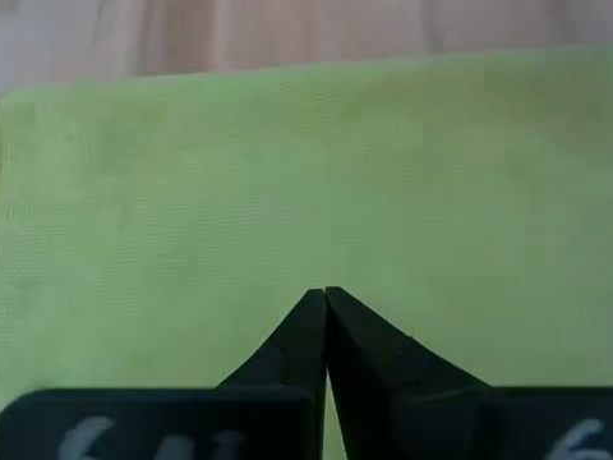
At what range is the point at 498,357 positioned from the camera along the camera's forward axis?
0.123 m

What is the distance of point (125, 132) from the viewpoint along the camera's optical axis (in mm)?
171

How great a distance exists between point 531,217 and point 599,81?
0.055 meters

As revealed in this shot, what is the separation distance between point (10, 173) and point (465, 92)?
0.626ft

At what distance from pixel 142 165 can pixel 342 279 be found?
9.3cm

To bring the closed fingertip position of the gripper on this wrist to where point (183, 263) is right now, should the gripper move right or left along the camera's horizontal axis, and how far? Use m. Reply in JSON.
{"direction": "left", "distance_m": 0.049}

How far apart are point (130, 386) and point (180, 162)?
0.085 meters

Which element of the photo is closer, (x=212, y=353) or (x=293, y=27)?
(x=212, y=353)

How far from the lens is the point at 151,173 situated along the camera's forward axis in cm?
16.3

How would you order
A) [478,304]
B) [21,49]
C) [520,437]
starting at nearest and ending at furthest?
[520,437]
[478,304]
[21,49]

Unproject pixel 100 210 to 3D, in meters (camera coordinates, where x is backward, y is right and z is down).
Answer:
(-0.161, -0.083, -0.008)

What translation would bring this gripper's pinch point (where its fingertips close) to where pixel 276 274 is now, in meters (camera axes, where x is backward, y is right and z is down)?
(-0.032, -0.014, -0.005)

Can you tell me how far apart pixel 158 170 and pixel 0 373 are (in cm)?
9.6

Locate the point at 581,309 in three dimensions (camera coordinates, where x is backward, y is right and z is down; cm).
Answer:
(-12.4, 8.0, 2.3)

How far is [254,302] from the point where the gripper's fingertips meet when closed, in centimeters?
3.7

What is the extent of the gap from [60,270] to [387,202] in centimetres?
12.7

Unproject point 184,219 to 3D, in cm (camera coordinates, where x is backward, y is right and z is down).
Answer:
(-15.4, -4.6, -0.4)

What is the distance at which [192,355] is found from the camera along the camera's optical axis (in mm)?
137

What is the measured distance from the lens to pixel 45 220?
0.537 ft

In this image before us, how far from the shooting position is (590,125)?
0.141 metres

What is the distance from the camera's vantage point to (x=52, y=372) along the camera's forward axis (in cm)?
14.2

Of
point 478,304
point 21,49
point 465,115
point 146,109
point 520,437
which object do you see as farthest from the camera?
point 21,49

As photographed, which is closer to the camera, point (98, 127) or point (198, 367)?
point (198, 367)

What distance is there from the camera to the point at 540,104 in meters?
0.146

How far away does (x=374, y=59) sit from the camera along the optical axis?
163 mm

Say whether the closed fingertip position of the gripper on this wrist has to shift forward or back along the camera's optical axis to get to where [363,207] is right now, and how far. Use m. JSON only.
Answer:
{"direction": "forward", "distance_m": 0.035}
